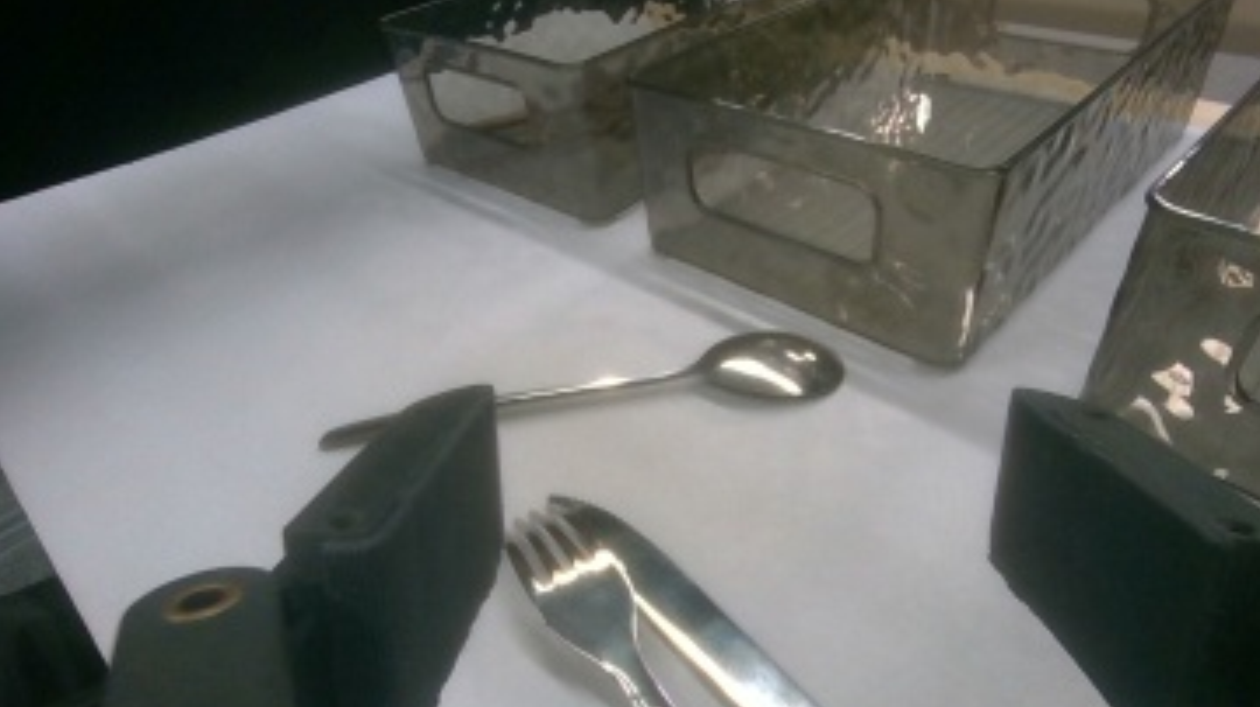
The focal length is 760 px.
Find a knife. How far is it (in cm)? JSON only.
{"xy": [719, 649], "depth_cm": 19.3}
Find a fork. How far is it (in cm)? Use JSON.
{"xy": [572, 579], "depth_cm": 19.5}
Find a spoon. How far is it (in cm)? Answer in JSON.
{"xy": [764, 365], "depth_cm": 27.8}
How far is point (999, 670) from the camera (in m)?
0.186
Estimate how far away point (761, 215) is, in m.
0.307
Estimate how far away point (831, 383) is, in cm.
26.8
